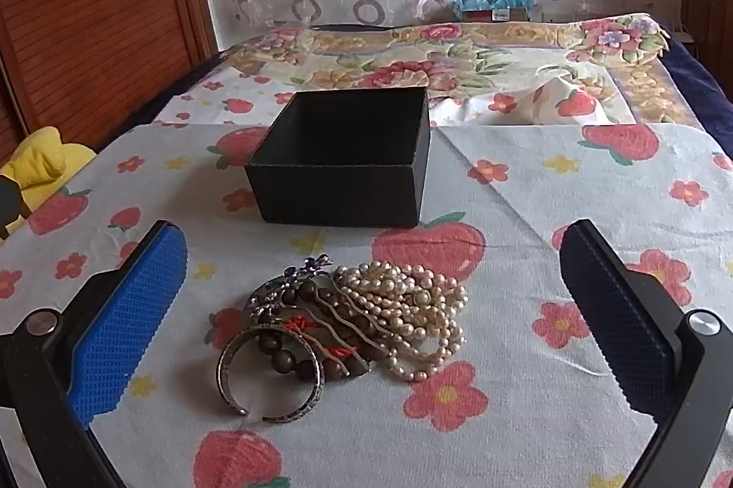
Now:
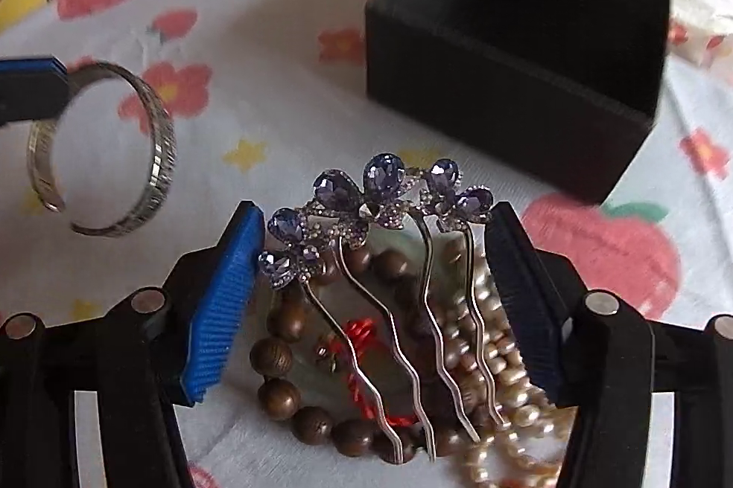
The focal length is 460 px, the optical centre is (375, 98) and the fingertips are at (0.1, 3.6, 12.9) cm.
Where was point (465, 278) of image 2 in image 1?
[344, 279]
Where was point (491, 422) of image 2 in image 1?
[391, 341]
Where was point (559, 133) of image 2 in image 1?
[367, 194]
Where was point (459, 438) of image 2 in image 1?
[379, 357]
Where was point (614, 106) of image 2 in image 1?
[386, 166]
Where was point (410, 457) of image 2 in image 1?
[356, 376]
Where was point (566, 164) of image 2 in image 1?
[380, 211]
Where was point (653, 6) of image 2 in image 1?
[414, 104]
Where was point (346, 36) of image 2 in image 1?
[239, 192]
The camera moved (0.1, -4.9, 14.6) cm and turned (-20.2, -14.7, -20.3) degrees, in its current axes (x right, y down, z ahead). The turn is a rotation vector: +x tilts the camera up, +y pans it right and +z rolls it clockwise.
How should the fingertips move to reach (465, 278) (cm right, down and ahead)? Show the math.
Match in image 1: (344, 279)
Lens distortion: small
Corrected for the turn = (344, 279) rotated by (20.2, 14.7, 20.3) degrees = (430, 111)
Shift in y = 111 - 278 = -167 px
Pixels from centre = 111 - 98 = 13 px
Depth = (focal length × move down - pixels from centre × move ahead) / shift = (460 × (-4.9) - 13 × 14.6) / (-167) = (-2254 - 189.8) / (-167) = -2443.8 / (-167) = 14.6 cm
Right of the camera ≈ 3.1 cm
Down from the camera ≈ 6.2 cm
Offset = (right, down, depth) - fingertips = (3.1, 6.2, 14.6) - (0.1, 3.6, 12.9) = (3.0, 2.6, 1.7) cm
Between the fingers? no
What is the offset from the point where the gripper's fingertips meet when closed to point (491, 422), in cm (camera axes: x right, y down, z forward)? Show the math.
Match in image 1: (391, 341)
Lens distortion: too large to triangulate
Depth ≈ 11.7 cm
Right of the camera ≈ 3.7 cm
Down from the camera ≈ 10.4 cm
Offset = (right, down, depth) - fingertips = (3.7, 10.4, 11.7) - (0.1, 3.6, 12.9) = (3.6, 6.8, -1.2) cm
Between the fingers? no
